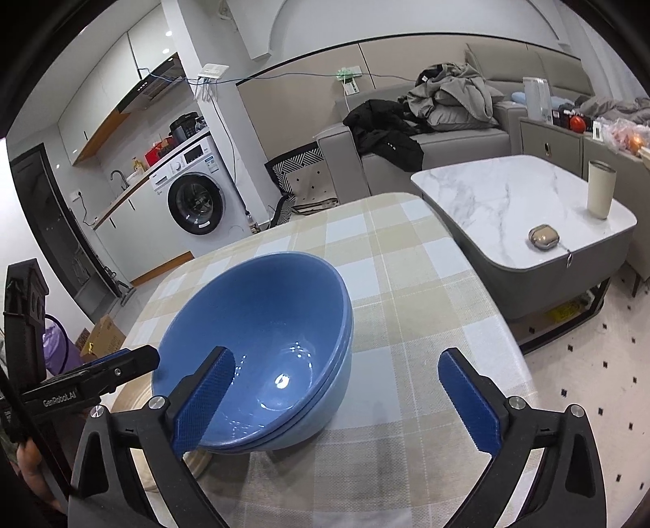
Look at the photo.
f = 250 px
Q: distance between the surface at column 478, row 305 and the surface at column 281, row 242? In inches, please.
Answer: 15.4 in
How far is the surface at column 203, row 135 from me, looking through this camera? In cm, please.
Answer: 132.4 cm
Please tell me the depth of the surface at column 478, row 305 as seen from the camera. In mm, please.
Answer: 235 mm
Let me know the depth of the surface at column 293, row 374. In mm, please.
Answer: 223 mm
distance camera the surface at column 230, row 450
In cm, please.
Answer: 10.3 cm
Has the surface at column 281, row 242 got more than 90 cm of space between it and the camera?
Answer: No
